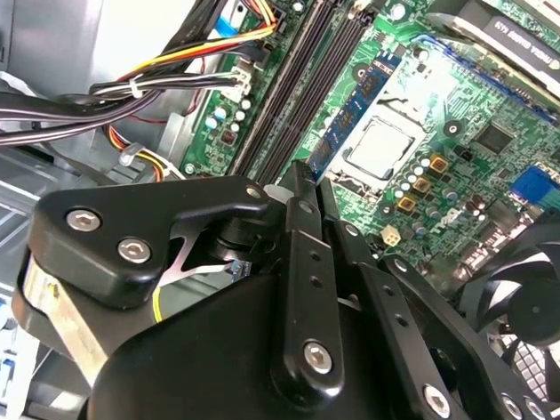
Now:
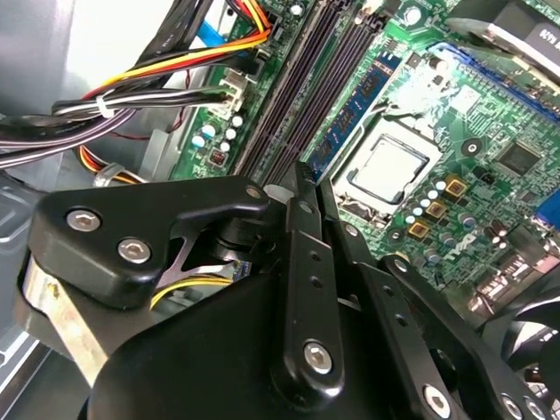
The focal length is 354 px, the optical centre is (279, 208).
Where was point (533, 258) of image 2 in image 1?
[507, 227]
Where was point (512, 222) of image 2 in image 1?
[490, 197]
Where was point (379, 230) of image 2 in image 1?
[371, 204]
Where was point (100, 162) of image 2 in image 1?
[124, 141]
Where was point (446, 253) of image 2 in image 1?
[432, 226]
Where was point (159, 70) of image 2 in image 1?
[182, 57]
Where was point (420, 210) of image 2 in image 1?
[407, 185]
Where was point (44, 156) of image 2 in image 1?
[81, 131]
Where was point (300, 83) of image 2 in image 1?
[300, 71]
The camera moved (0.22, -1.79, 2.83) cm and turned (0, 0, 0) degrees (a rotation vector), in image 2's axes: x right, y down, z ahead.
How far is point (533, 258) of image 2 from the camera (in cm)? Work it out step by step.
In image 1: (507, 227)
Lens distortion: small
Without the rotation = (507, 227) rotated by (0, 0, 0) degrees = (507, 227)
Shift in y = 227 - 258 = -31 px
Pixels from centre = 227 - 208 = 19 px
Depth = (focal length × move down - pixels from centre × move ahead) / shift = (354 × (-1.79) - 19 × 2.83) / (-31) = (-633.66 - 53.77) / (-31) = -687.43 / (-31) = 22.2 cm
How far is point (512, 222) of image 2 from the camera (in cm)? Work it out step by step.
In image 1: (490, 197)
Lens distortion: small
Without the rotation = (490, 197) rotated by (0, 0, 0) degrees = (490, 197)
Shift in y = 197 - 222 = -25 px
Pixels from centre = 197 - 208 = -11 px
Depth = (focal length × move down - pixels from centre × move ahead) / shift = (354 × (-1.79) - (-11) × 2.83) / (-25) = (-633.66 - (-31.13)) / (-25) = -602.53 / (-25) = 24.1 cm
